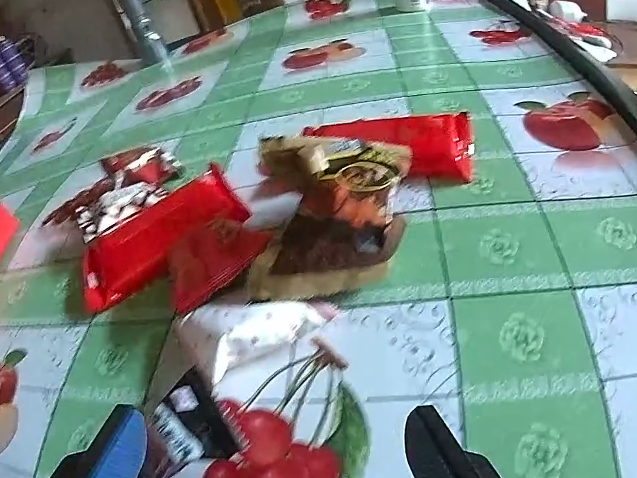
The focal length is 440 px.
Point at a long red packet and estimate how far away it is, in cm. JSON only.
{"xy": [128, 254], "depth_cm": 24.8}
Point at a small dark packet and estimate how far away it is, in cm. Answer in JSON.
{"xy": [187, 428], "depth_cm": 15.3}
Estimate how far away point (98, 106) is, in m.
0.55
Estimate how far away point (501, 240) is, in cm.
18.9
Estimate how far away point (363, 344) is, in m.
0.18
